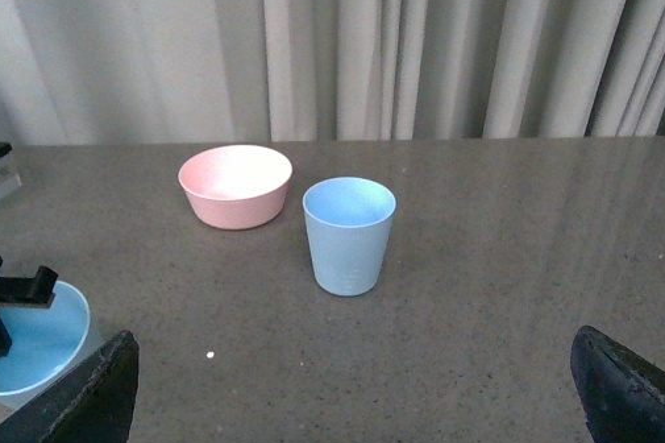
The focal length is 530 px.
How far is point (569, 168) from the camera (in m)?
0.660
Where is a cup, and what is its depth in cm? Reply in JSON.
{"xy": [349, 211], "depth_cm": 47.4}
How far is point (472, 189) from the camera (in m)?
0.617
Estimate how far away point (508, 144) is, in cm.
72.3
